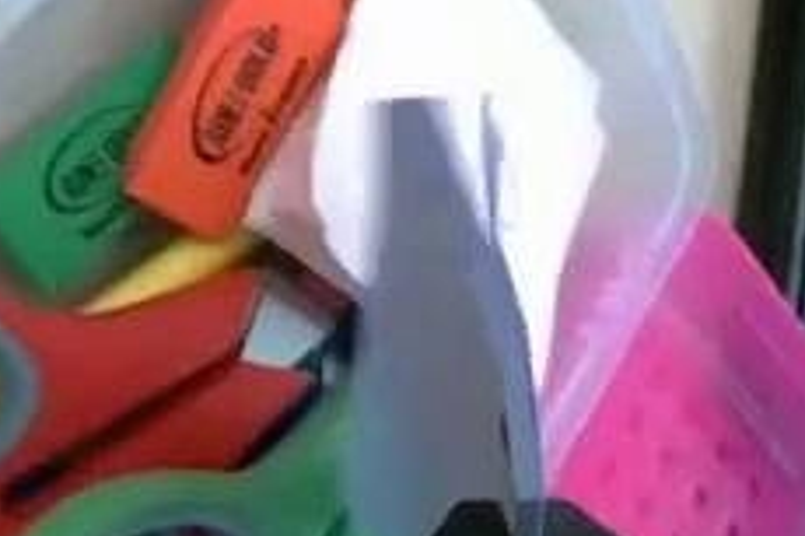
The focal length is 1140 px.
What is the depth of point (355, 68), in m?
0.187
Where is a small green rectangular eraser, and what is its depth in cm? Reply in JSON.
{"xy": [47, 197], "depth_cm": 17.2}
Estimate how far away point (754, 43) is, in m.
0.344
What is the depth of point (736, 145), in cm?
34.2
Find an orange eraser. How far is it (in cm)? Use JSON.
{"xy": [264, 40], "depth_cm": 18.1}
